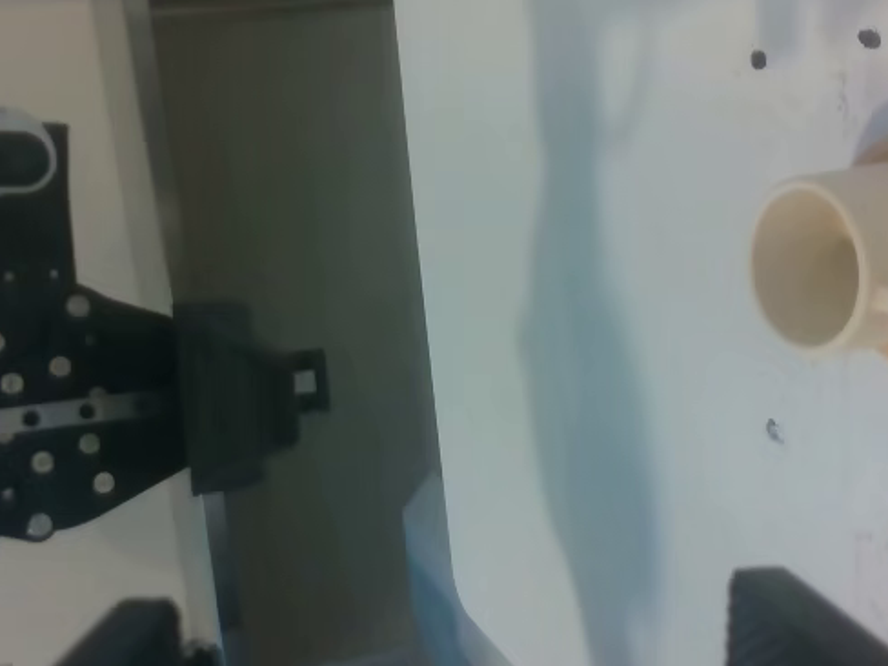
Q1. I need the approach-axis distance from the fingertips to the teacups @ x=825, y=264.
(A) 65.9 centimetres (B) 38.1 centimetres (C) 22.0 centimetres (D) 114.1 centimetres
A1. (C)

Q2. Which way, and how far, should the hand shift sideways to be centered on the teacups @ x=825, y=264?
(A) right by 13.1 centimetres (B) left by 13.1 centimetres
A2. (A)

